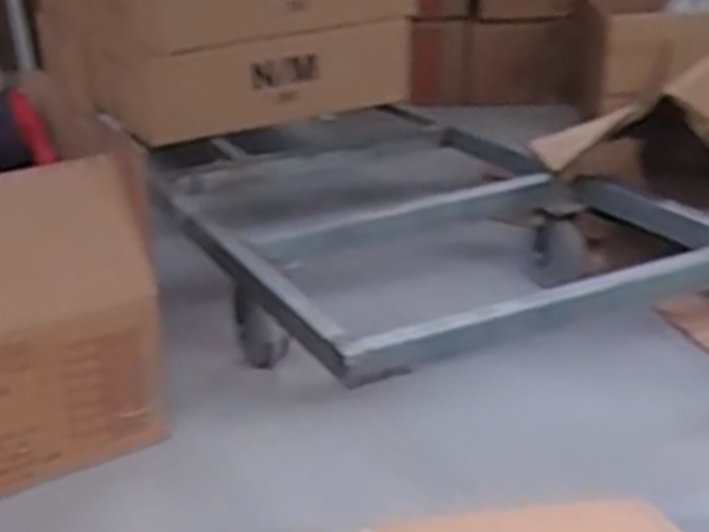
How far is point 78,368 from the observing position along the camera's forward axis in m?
1.332

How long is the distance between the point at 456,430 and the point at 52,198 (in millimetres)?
727

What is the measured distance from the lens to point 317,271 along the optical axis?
5.947ft

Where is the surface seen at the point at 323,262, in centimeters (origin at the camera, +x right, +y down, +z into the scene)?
(-5.9, -0.5, 179.6)

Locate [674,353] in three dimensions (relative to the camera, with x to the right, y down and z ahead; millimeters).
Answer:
(498, 138, 1552)

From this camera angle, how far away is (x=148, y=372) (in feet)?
4.625

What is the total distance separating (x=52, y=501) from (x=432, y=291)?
83.9 centimetres

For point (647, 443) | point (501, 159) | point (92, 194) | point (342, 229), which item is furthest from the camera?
point (501, 159)

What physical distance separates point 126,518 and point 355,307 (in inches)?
25.15

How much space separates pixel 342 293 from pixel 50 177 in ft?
2.356

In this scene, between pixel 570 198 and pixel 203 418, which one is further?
pixel 570 198

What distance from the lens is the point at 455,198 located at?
178.0cm

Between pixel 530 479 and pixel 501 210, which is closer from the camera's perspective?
pixel 530 479

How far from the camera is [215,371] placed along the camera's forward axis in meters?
1.653

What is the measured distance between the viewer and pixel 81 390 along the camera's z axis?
1.356m

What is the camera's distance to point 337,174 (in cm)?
210.2

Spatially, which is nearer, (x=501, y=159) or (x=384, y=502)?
(x=384, y=502)

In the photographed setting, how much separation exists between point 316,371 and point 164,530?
0.376m

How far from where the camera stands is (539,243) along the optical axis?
1856mm

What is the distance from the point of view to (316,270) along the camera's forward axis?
5.934ft

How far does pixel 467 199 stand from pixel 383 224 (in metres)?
0.158

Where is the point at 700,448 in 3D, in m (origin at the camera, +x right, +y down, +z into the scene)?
(0.517, 0.274, 1.487)

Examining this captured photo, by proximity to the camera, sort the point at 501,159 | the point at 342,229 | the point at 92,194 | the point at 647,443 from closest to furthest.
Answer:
the point at 92,194 < the point at 647,443 < the point at 342,229 < the point at 501,159
